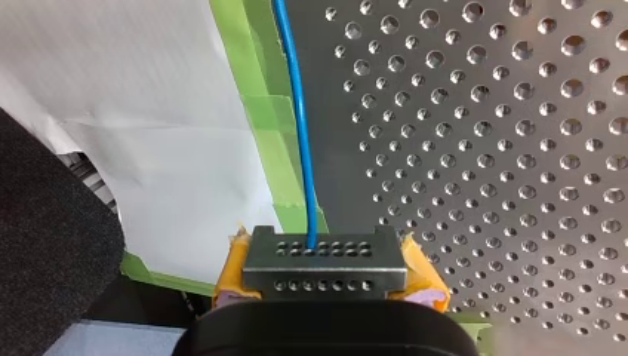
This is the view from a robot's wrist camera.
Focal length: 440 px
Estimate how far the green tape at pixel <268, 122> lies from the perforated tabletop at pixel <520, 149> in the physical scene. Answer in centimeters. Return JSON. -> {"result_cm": 15.5}
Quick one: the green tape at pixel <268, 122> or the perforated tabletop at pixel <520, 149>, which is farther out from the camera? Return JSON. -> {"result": "green tape"}
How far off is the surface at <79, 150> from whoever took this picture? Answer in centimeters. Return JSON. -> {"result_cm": 48.3}
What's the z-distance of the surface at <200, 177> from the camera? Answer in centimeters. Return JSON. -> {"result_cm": 38.2}
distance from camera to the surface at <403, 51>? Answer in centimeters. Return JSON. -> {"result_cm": 22.8}
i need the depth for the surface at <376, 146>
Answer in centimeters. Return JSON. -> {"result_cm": 27.1}
